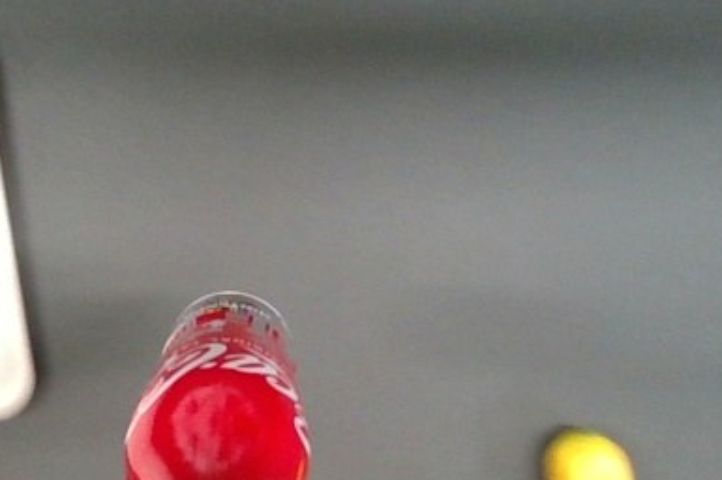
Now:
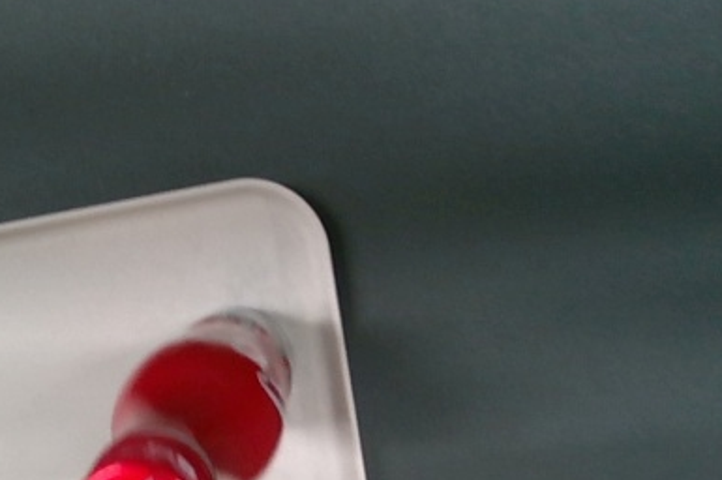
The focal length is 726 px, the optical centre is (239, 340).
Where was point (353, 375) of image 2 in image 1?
[7, 163]
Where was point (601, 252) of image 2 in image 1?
[171, 91]
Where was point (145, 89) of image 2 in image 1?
out of view
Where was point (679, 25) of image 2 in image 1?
out of view
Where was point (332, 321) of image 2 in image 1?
out of view
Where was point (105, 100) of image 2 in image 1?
out of view
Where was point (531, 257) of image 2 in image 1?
[125, 91]
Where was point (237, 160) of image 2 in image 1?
out of view
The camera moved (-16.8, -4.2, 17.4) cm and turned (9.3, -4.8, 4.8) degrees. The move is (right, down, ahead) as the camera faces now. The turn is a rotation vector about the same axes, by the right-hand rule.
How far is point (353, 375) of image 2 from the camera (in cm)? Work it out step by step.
Same point in image 1: (7, 163)
Lens distortion: small
With the camera's turn undone = (7, 163) rotated by (-9.3, 4.8, -4.8) degrees = (69, 303)
Parallax in x = 69 - 353 = -284 px
Pixels from centre = 69 - 239 = -170 px
Depth = (focal length * move right - pixels from centre * move ahead) / parallax = (726 * (-16.8) - (-170) * 17.4) / (-284) = (-12196.8 - (-2958)) / (-284) = -9238.8 / (-284) = 32.5 cm
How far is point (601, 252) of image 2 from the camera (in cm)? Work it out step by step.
Same point in image 1: (171, 91)
Lens distortion: small
With the camera's turn undone = (171, 91) rotated by (-9.3, 4.8, -4.8) degrees = (219, 221)
Parallax in x = 219 - 601 = -382 px
Pixels from centre = 219 - 239 = -20 px
Depth = (focal length * move right - pixels from centre * move ahead) / parallax = (726 * (-16.8) - (-20) * 17.4) / (-382) = (-12196.8 - (-348)) / (-382) = -11848.8 / (-382) = 31.0 cm
